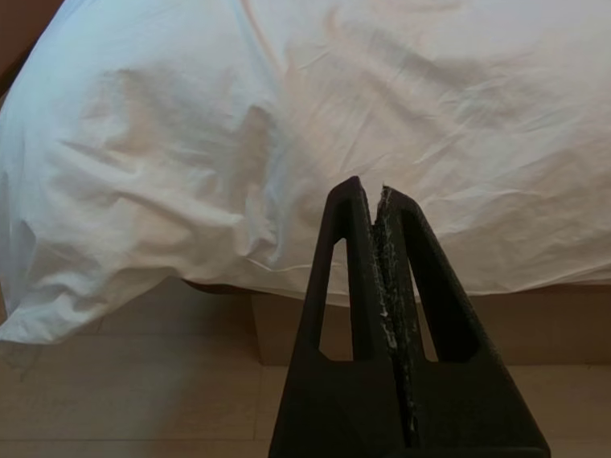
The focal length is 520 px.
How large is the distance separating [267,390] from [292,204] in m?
0.485

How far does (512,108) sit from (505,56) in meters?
0.047

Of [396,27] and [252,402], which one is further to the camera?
[252,402]

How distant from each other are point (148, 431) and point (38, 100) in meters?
0.535

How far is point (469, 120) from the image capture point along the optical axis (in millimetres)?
465

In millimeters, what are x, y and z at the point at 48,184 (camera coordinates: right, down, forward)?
(-232, -40, 486)

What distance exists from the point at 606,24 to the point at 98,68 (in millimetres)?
470

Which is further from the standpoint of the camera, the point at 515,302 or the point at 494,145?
the point at 515,302

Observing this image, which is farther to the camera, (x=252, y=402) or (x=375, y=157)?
(x=252, y=402)

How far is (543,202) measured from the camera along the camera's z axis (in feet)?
1.514

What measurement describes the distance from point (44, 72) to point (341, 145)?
0.306m

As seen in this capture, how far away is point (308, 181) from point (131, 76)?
7.45 inches

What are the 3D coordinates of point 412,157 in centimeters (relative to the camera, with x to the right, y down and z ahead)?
(9.9, -6.5, 47.0)

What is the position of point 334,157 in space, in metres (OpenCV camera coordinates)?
(0.026, -0.063, 0.459)

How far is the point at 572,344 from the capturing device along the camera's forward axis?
84.5 centimetres

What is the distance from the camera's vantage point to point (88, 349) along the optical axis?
0.934m

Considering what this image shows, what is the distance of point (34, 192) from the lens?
49.2 centimetres

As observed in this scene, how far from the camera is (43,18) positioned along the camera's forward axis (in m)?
1.780

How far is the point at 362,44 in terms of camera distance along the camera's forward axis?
1.535 ft

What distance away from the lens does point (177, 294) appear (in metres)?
1.006

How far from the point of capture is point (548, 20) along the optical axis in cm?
46.7
